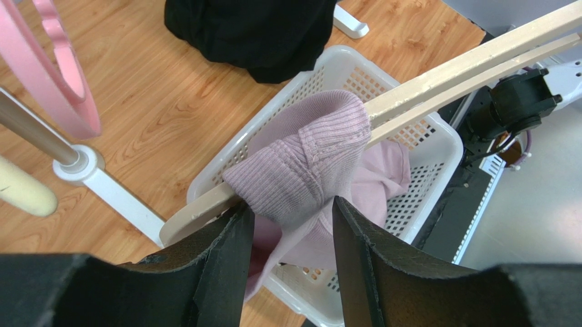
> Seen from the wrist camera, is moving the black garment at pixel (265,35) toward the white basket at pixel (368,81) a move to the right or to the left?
Right
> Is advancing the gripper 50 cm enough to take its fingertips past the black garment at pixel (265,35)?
Yes
